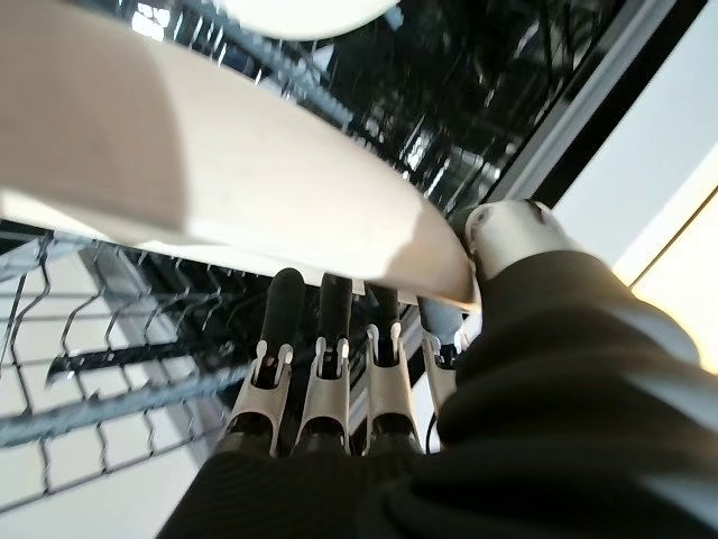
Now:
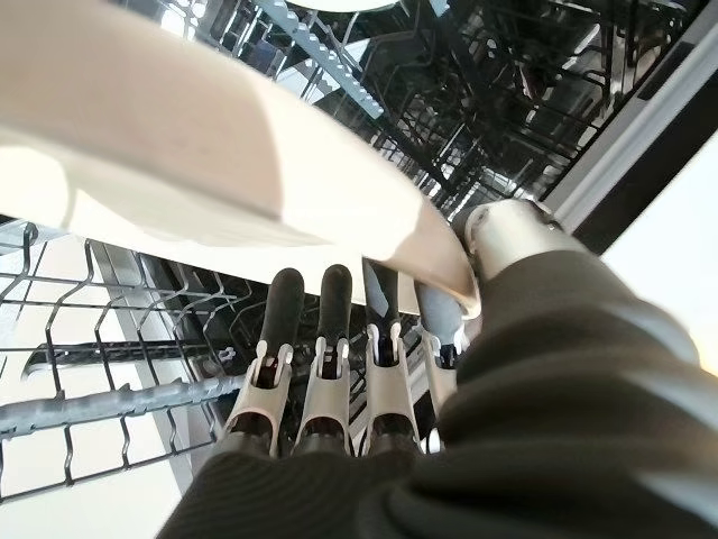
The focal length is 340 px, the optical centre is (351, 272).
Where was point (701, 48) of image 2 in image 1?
[597, 70]
